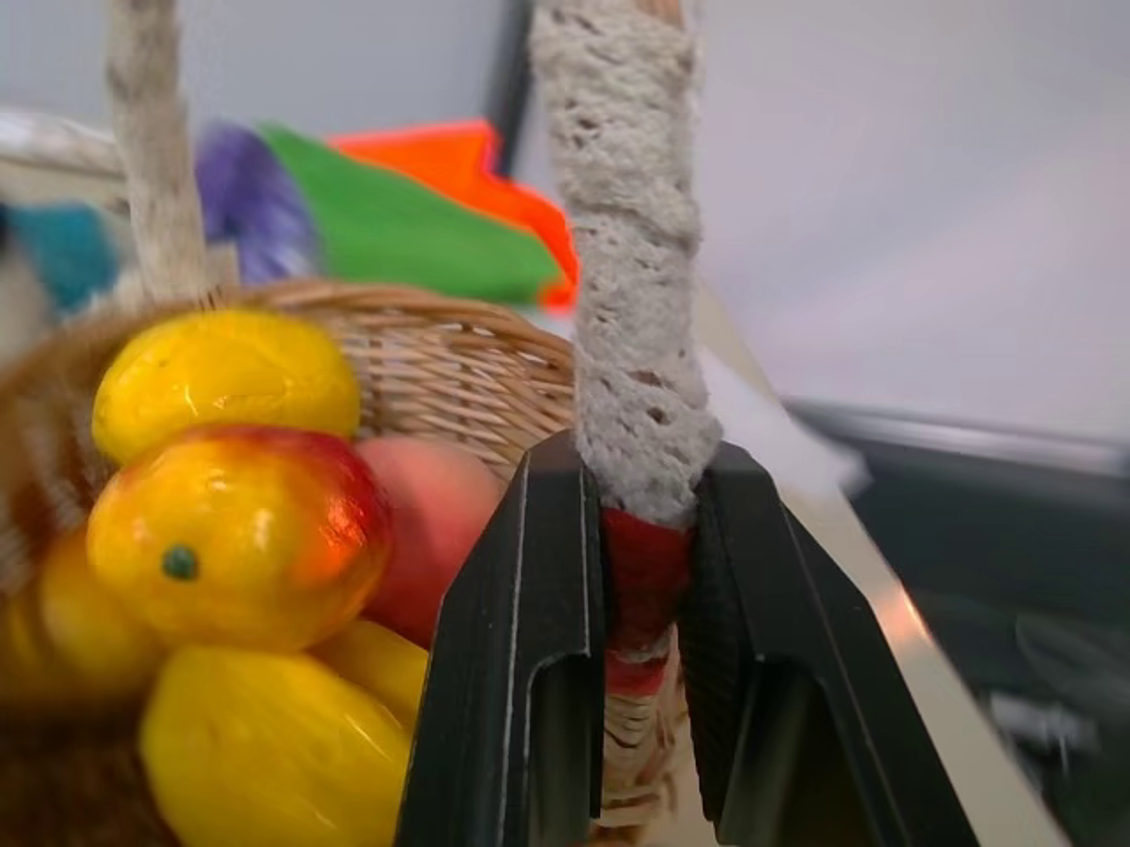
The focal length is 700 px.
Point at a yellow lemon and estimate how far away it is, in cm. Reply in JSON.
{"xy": [221, 380], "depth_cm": 16.9}
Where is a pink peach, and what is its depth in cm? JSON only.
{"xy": [440, 512], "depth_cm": 18.3}
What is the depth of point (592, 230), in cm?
7.1
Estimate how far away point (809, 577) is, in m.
0.066
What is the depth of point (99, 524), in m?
0.125
